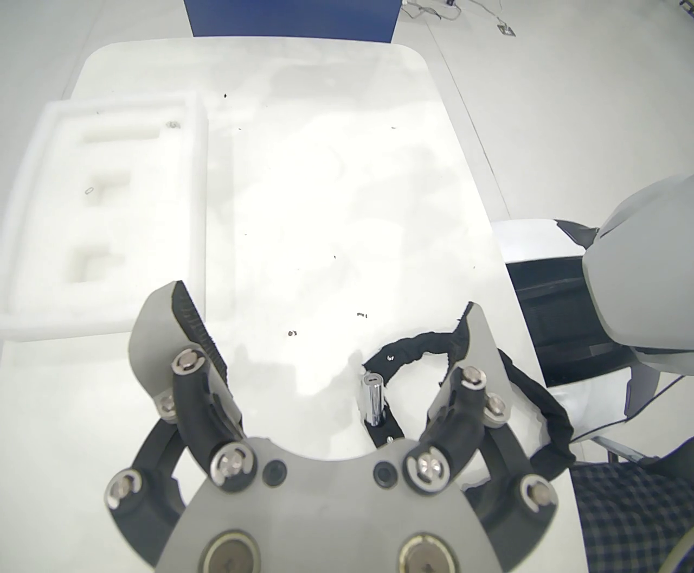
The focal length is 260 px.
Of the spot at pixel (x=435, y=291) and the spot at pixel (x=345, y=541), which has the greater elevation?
spot at pixel (x=345, y=541)

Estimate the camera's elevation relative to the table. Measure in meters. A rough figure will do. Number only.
0.28

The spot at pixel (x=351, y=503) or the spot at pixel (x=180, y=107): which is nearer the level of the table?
spot at pixel (x=180, y=107)

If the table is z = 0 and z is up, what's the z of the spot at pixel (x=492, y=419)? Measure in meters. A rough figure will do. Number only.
0.20

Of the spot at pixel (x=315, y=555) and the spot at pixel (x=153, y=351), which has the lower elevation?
spot at pixel (x=153, y=351)

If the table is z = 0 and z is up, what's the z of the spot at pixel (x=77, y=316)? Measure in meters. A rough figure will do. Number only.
0.03

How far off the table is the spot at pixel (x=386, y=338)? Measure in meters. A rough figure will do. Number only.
0.00

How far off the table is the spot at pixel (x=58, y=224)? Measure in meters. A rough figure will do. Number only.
0.03

